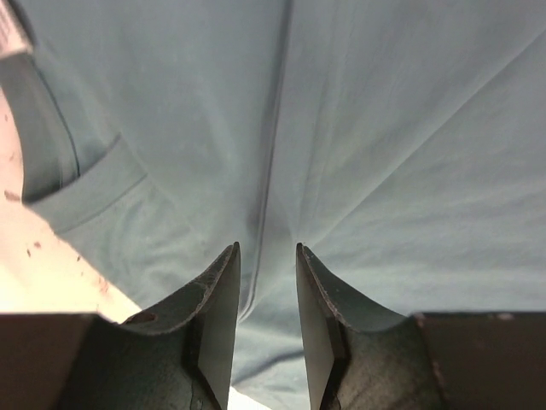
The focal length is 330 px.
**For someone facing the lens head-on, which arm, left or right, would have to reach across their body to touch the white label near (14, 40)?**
left

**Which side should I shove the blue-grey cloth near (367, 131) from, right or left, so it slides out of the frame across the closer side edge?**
left

